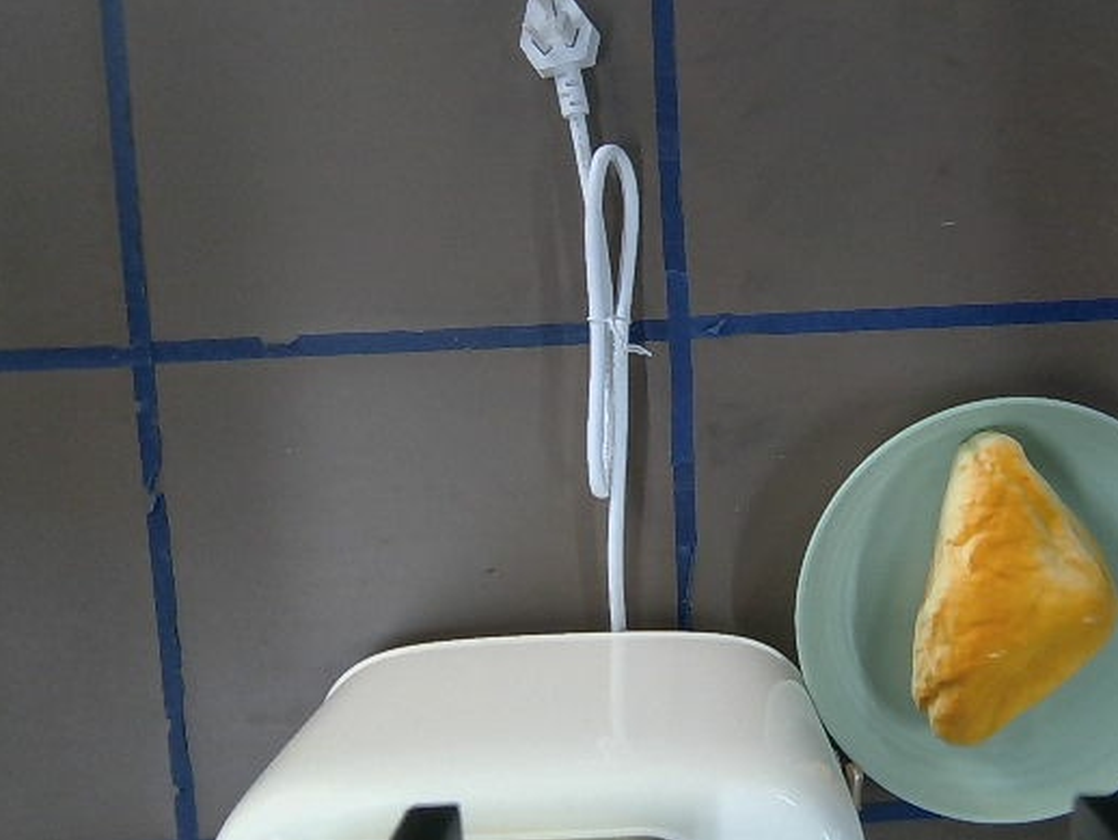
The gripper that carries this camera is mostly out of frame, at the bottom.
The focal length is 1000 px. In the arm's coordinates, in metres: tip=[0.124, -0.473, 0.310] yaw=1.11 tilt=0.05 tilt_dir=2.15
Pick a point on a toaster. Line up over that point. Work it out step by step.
Toaster: pixel (670, 752)
Going straight down, the gripper lands at: (698, 549)
Error right in the image ≈ -0.014 m
Error up in the image ≈ -0.050 m
Image right, in the arm's axes = (cos(yaw), sin(yaw)) = (cos(1.11), sin(1.11)) = (0.445, 0.896)
Image up, in the arm's axes = (-sin(yaw), cos(yaw)) = (-0.896, 0.445)
Move = error right × image right + error up × image up = -0.014 × (0.445, 0.896) + (-0.050) × (-0.896, 0.445) = (0.039, -0.035) m
Target = tip + move = (0.124, -0.473) + (0.039, -0.035) = (0.163, -0.508) m
Distance to move = √(0.039² + (-0.035)²) = 0.052 m
Lined up already (within 0.02 m)? 0.052 ≥ 0.02, so no
